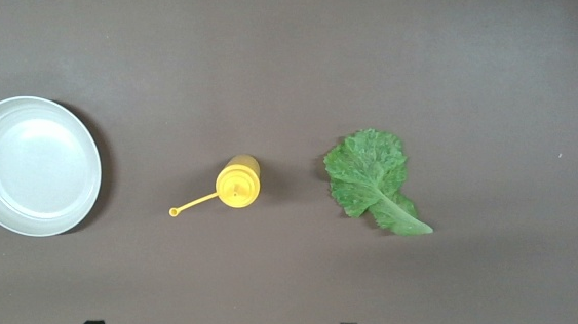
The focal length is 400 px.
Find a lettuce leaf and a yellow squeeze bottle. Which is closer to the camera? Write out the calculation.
Lettuce leaf: pixel (367, 168), depth: about 54.4 cm
Yellow squeeze bottle: pixel (236, 184), depth: about 42.0 cm
Comparison: 42.0 < 54.4
Closer: yellow squeeze bottle
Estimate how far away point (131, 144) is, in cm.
57.0
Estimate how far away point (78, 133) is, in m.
0.556
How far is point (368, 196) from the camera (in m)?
0.550
